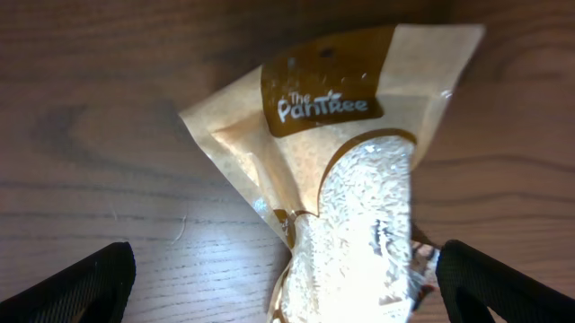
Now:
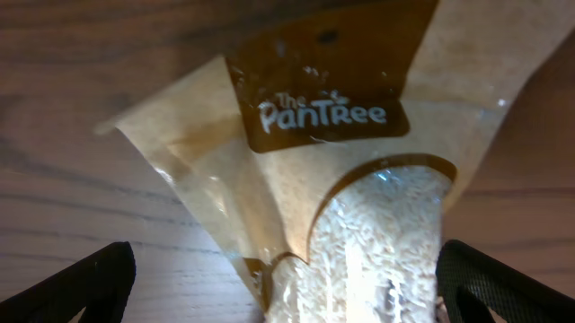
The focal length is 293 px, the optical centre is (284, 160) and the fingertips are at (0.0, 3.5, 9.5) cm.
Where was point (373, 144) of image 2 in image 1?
[359, 124]
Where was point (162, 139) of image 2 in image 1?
[208, 129]
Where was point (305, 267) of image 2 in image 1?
[316, 220]
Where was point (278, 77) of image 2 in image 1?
[290, 82]
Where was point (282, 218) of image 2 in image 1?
[297, 184]
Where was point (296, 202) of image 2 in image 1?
[308, 170]
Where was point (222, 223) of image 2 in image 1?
[253, 189]
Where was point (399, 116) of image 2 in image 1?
[376, 105]
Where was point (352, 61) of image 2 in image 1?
[342, 68]
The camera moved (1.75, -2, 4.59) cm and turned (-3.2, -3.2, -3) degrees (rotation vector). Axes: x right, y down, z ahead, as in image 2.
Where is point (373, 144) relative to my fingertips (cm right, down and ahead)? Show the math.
Match in image 1: (359, 124)
Lens distortion: small
Without the rotation = (359, 124) rotated by (3.2, 3.2, 3) degrees = (380, 111)
Disparity in y = 111 - 144 = -33 px
Pixels from centre = 111 - 160 = -49 px
Depth = (focal length * move down - pixels from centre * move ahead) / disparity = (293 * (-2) - (-49) * 4.59) / (-33) = (-586 - (-224.91)) / (-33) = -361.09 / (-33) = 10.9 cm
Right of the camera = (x - centre x) * depth / focal length = (373 - 284) * 10.9 / 293 = 3.3 cm
Down from the camera = (y - centre y) * depth / focal length = (144 - 160) * 10.9 / 293 = -0.6 cm
Offset = (right, down, depth) - fingertips = (3.3, -0.6, 10.9) - (0.0, 3.5, 9.5) = (3.3, -4.1, 1.4) cm
Between the fingers? no
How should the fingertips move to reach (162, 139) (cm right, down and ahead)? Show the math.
Match in image 1: (208, 129)
Lens distortion: small
Without the rotation = (208, 129) rotated by (3.2, 3.2, 3) degrees = (227, 109)
Disparity in x = 227 - 162 = 65 px
Pixels from centre = 227 - 284 = -57 px
Depth = (focal length * move right - pixels from centre * move ahead) / disparity = (293 * 1.75 - (-57) * 4.59) / 65 = (512.75 - (-261.63)) / 65 = 774.38 / 65 = 11.9 cm
Right of the camera = (x - centre x) * depth / focal length = (162 - 284) * 11.9 / 293 = -5.0 cm
Down from the camera = (y - centre y) * depth / focal length = (139 - 160) * 11.9 / 293 = -0.9 cm
Offset = (right, down, depth) - fingertips = (-5.0, -0.9, 11.9) - (0.0, 3.5, 9.5) = (-5.0, -4.4, 2.4) cm
Between the fingers? no
